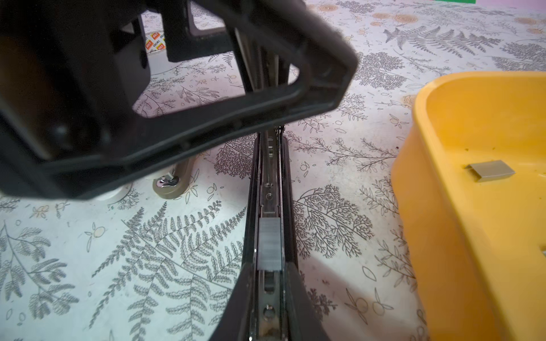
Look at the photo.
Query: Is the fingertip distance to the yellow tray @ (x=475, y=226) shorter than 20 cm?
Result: Yes
